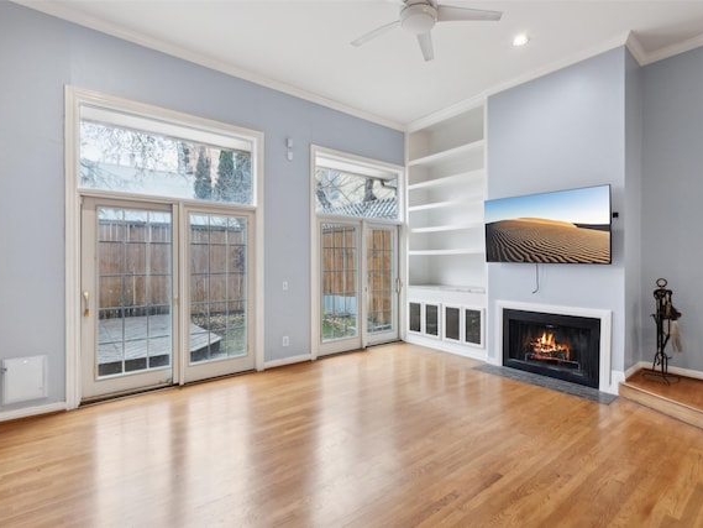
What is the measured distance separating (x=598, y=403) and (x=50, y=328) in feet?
16.6

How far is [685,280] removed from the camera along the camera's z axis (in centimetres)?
387

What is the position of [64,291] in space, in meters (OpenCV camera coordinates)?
(-2.59, 0.24, 3.51)

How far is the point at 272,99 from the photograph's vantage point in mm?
4819

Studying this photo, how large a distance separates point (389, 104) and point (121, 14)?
10.7ft

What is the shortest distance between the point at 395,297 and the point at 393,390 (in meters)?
2.43

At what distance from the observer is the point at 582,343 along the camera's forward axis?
411 cm

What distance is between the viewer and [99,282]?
3.75 metres

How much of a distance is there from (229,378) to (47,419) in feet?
5.31

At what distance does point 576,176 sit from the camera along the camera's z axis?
13.4 feet

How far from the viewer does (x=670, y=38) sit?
3.76 m

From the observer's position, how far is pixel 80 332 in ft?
11.9

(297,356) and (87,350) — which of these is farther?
(297,356)

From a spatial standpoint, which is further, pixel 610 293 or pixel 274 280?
pixel 274 280

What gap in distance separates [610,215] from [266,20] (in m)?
3.81

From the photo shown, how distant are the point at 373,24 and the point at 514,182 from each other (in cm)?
244

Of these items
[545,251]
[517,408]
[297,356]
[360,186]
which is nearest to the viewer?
[517,408]

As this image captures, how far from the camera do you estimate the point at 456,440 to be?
2838 millimetres

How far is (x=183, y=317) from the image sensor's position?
4187mm

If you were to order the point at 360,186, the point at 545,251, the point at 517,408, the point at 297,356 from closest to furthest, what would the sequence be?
1. the point at 517,408
2. the point at 545,251
3. the point at 297,356
4. the point at 360,186

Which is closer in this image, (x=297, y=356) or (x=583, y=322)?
(x=583, y=322)

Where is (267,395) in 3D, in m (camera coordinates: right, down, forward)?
(-0.84, 1.32, 3.87)

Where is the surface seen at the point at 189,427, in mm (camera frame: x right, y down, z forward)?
(-1316, 1329, 3139)
